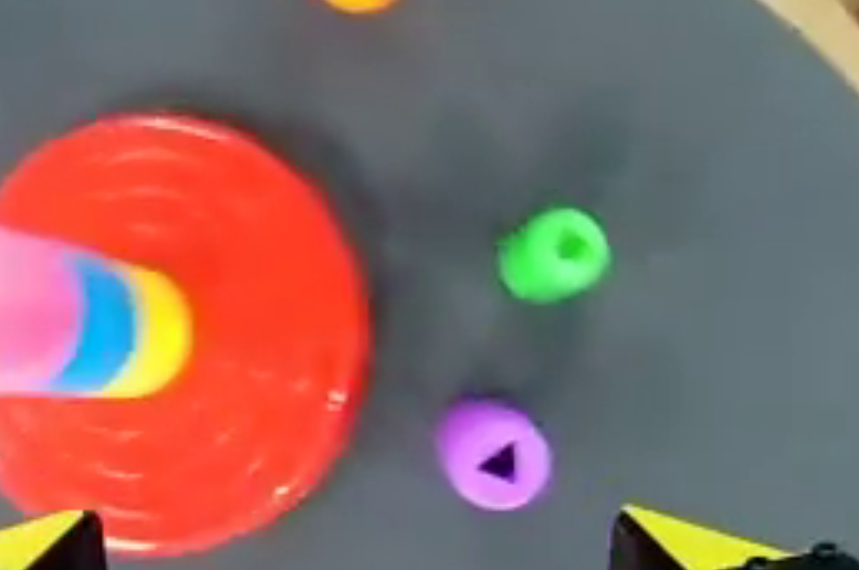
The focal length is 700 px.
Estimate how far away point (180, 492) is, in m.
0.240
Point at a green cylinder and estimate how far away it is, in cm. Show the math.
Location: (558, 256)
Edge pixels: (535, 221), (573, 298)
Span in the image = sqrt((573 - 535)^2 + (298 - 221)^2) = 86 px
True span ≈ 2.9 cm
Depth = focal length * true span / span in the image = 700 * 2.9 / 86 = 23.6 cm
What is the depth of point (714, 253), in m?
0.272
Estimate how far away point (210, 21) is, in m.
0.284
